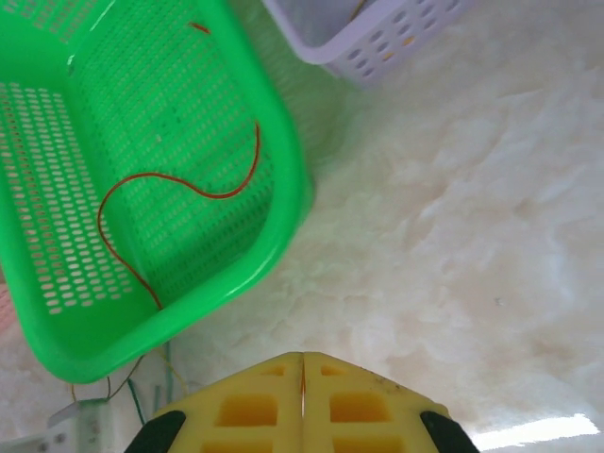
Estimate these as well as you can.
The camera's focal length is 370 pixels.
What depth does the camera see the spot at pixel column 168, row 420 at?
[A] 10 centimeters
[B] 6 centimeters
B
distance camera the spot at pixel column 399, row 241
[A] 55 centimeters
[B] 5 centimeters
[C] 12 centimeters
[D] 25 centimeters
D
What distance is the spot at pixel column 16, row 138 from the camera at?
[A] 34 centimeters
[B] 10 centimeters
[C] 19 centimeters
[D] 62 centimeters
A
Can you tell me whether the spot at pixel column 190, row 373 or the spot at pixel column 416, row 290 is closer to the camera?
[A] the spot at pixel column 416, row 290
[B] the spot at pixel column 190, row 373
A
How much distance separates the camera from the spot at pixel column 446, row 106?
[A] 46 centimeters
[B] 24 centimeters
B
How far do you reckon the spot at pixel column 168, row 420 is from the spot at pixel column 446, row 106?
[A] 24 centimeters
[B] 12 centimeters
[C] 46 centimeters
A
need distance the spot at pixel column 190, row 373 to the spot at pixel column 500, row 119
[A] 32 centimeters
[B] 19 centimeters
A
